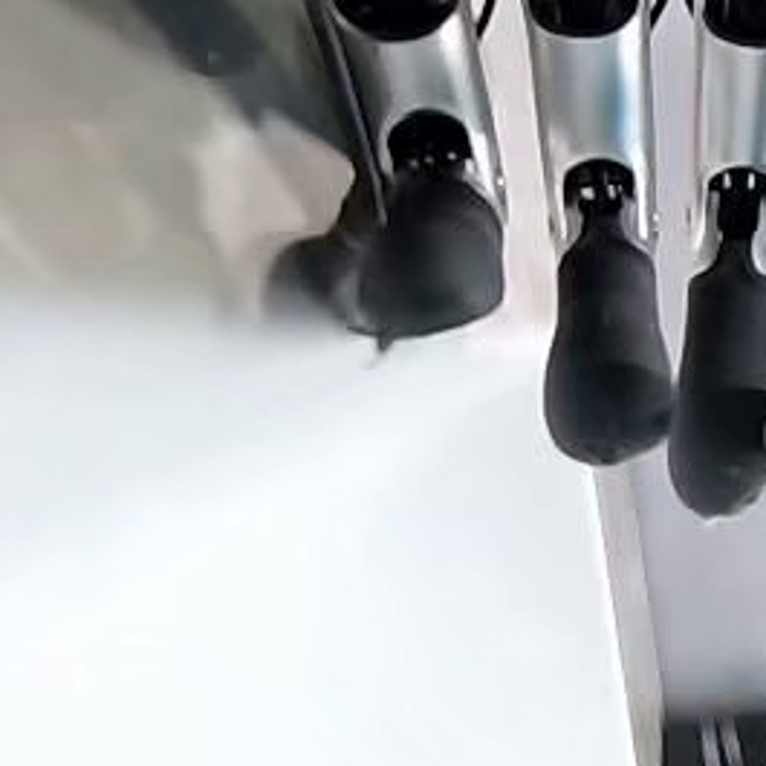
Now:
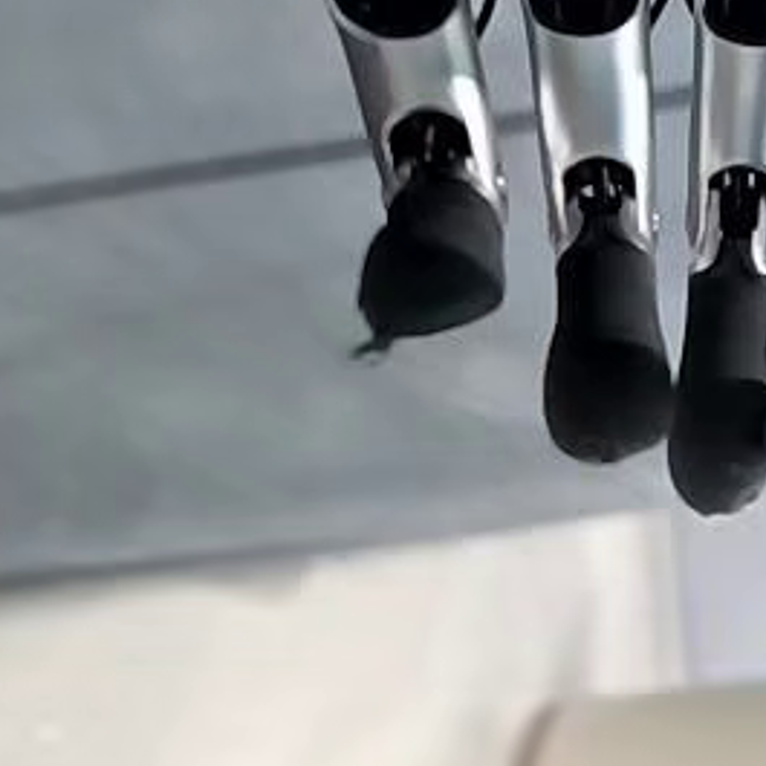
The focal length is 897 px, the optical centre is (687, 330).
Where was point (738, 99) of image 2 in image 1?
moved
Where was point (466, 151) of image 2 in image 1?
on the gripper
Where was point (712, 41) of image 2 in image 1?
on the gripper
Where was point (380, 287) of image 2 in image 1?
on the gripper
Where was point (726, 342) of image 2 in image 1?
on the gripper
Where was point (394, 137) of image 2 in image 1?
on the gripper
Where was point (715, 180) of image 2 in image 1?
on the gripper
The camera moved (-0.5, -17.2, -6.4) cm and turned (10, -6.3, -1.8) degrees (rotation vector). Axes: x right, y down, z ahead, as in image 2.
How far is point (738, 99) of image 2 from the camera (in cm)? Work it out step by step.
Match in image 1: it moved, so can't triangulate
Depth by eye ≈ 13.3 cm
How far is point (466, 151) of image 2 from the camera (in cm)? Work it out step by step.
Match in image 1: it moves with the camera, so can't triangulate
Depth by eye ≈ 13.3 cm
